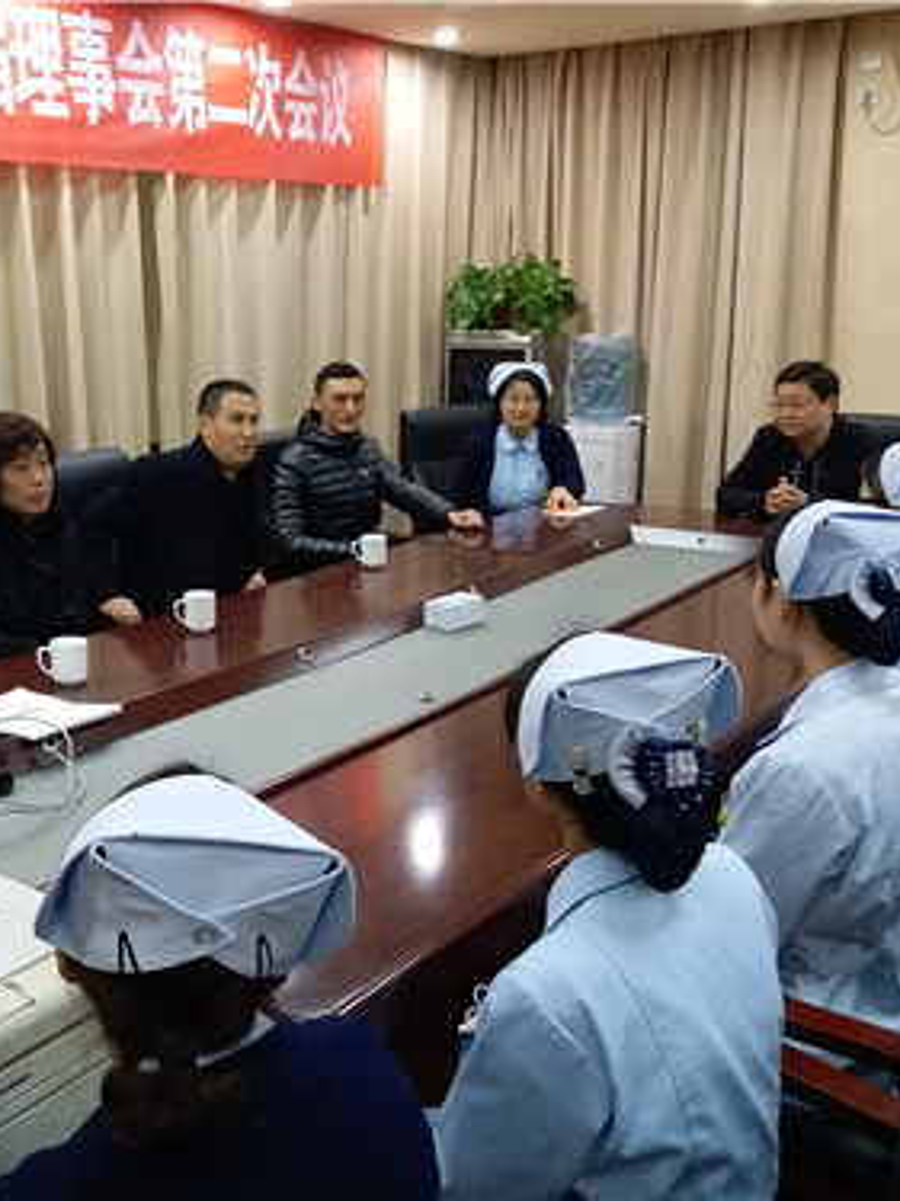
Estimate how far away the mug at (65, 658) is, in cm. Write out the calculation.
Edge pixels: (36, 661), (89, 661)
Real size ~ 11.1 cm
Size in the image = 89 - 36 = 53 px
Focal length ~ 1300 px
Depth = focal length * real size / size in the image = 1300 * 11.1 / 53 = 272.3 cm
